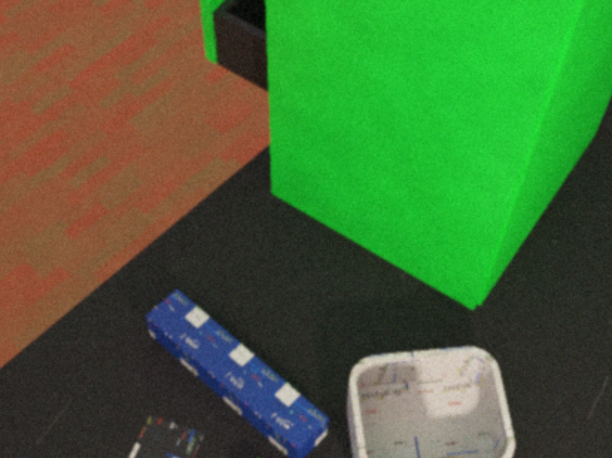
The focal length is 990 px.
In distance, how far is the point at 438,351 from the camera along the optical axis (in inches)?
35.17

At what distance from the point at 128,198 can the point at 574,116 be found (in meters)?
1.058

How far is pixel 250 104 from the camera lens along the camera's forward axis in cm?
190.2

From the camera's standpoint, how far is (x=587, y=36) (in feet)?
2.367

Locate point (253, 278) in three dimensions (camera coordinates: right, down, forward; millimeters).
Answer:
(-52, 50, 1001)

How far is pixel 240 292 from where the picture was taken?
0.993 m

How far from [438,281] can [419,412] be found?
0.453ft

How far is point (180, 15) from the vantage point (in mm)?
2024

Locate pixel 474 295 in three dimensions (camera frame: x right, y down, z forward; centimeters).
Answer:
(16.4, 6.5, 96.3)

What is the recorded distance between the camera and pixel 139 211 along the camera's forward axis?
1767 millimetres

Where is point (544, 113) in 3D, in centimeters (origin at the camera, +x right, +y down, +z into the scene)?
(17.8, -8.6, 73.5)

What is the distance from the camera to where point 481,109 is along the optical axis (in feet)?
2.496

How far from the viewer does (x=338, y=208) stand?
39.31 inches

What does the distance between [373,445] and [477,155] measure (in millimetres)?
288

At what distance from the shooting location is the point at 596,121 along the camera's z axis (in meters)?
1.053
